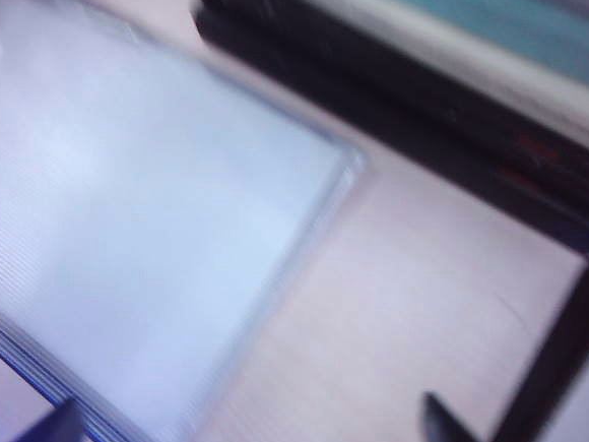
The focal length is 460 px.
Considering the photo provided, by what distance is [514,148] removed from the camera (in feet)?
0.821

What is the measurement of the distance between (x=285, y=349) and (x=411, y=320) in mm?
79

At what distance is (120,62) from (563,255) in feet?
1.093

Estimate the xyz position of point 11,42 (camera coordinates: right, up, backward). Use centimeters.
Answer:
(-22.9, 14.5, -37.7)

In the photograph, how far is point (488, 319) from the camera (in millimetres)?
270

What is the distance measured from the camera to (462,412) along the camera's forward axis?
26.3 cm

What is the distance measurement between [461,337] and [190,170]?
0.208 meters

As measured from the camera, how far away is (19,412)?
31.1cm

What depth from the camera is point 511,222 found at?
0.280 m

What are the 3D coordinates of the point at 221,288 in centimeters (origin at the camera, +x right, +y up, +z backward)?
(-4.8, -4.4, -30.3)

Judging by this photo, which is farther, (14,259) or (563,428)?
(14,259)

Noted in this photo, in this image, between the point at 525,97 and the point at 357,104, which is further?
the point at 357,104

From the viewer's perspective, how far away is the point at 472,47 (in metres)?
0.235

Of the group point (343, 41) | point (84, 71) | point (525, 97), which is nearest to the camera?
point (525, 97)

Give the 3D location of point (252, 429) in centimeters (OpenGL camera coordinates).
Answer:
(-2.5, -12.6, -28.1)

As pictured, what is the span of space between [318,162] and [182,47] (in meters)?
0.140

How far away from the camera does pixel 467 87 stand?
250mm

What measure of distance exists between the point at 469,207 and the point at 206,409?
20.6 cm

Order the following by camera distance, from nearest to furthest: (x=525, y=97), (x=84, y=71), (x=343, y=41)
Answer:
(x=525, y=97) < (x=343, y=41) < (x=84, y=71)

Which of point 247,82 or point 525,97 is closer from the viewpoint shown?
point 525,97

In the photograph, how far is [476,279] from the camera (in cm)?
27.6

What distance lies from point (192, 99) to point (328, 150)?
0.109 m

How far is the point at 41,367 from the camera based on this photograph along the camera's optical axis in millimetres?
314
